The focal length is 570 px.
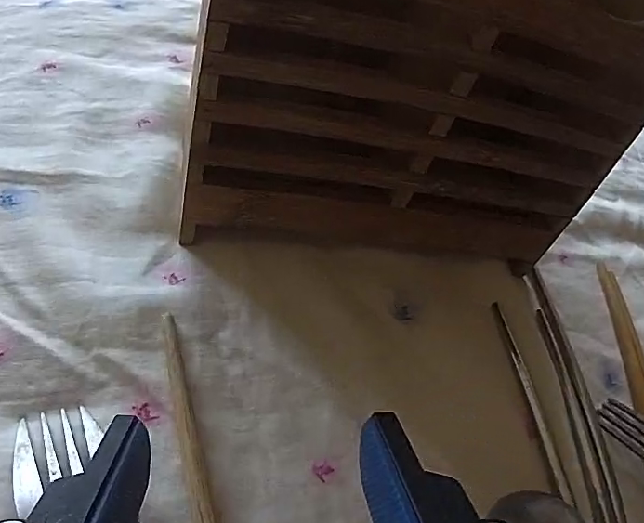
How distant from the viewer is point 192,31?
0.27 meters

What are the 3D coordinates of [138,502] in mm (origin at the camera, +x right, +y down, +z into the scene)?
(-34, 46, 98)

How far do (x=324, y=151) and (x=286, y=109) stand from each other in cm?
2.1

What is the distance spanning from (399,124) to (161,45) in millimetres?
149

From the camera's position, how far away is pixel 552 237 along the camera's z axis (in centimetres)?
21.1

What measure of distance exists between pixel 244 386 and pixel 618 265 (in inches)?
7.72

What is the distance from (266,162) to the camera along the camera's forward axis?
6.48 inches

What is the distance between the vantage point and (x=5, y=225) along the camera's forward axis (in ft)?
0.54

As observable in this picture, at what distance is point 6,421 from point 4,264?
53 millimetres

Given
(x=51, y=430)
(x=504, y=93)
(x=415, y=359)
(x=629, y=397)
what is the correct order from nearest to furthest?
(x=51, y=430) → (x=504, y=93) → (x=415, y=359) → (x=629, y=397)

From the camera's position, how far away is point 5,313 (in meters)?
0.15

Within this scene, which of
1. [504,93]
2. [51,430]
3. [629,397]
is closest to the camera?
[51,430]

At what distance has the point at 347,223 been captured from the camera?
191mm

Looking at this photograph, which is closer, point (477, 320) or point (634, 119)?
point (634, 119)

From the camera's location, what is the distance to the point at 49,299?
15.5 cm

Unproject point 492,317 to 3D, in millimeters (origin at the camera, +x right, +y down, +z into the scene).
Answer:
(64, 20, 206)

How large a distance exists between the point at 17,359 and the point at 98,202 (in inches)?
2.54

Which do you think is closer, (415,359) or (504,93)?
(504,93)

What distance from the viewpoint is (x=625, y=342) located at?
0.725 ft

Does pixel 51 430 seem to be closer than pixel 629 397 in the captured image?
Yes

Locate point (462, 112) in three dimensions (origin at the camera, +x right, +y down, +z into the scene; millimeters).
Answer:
(41, -43, 158)

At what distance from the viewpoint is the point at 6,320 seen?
0.15 metres
